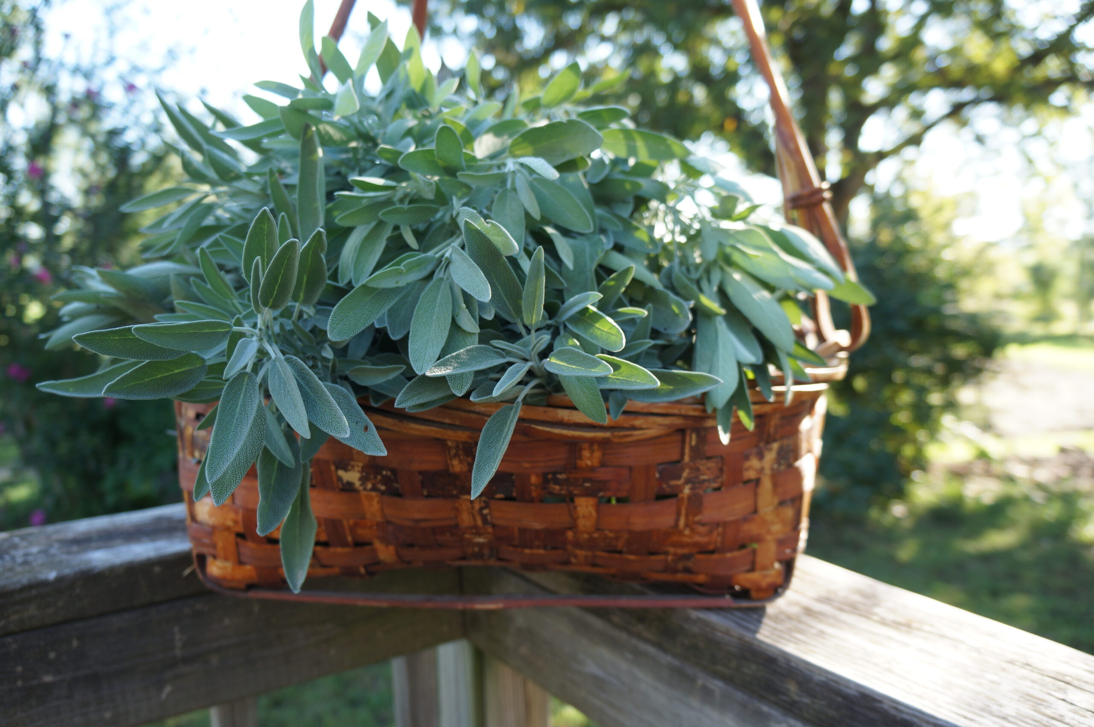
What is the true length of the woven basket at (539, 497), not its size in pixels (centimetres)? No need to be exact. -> About 38 cm.
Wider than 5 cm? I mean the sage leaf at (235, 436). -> No.
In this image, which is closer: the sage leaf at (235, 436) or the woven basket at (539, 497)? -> The sage leaf.
